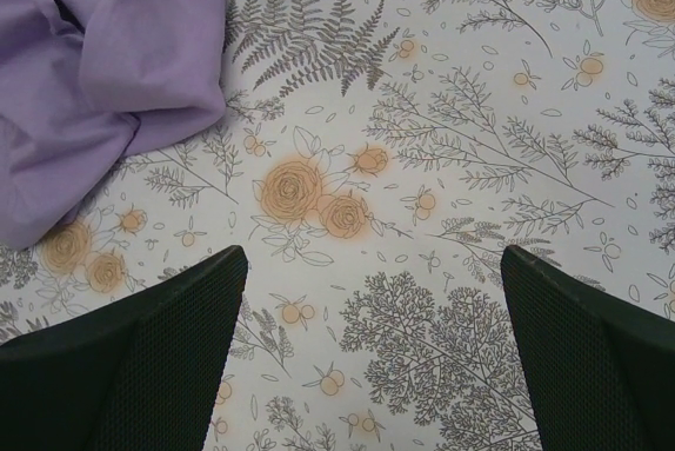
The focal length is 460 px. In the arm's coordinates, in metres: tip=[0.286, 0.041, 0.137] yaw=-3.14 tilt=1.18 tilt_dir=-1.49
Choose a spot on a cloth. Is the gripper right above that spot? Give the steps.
Cloth: pixel (113, 10)
Going straight down, the gripper lands at: (417, 293)
Offset right in the picture ≈ -0.184 m
Offset up in the picture ≈ 0.175 m
Picture right, in the arm's axes = (cos(yaw), sin(yaw)) = (cos(-3.14), sin(-3.14)) = (-1.000, -0.002)
Picture up, in the arm's axes = (-sin(yaw), cos(yaw)) = (0.002, -1.000)
Move = offset right × picture right + offset up × picture up = -0.184 × (-1.000, -0.002) + 0.175 × (0.002, -1.000) = (0.184, -0.175) m
Target = tip + move = (0.286, 0.041) + (0.184, -0.175) = (0.470, -0.134) m
Distance to move = √(0.184² + (-0.175)²) = 0.254 m
Lined up (within 0.02 m)? 0.254 ≥ 0.02, so no
